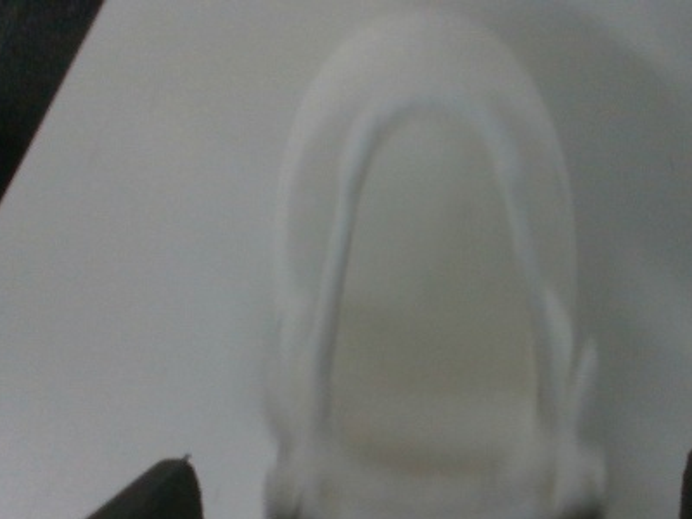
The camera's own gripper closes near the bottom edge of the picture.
Query: what correction lines the end effector up with the shoe at (424, 329)? horizontal and vertical
Result: 3 mm to the left, then 13 mm up.
Query: Estimate depth: the shoe at (424, 329).
Result: ~149 mm.
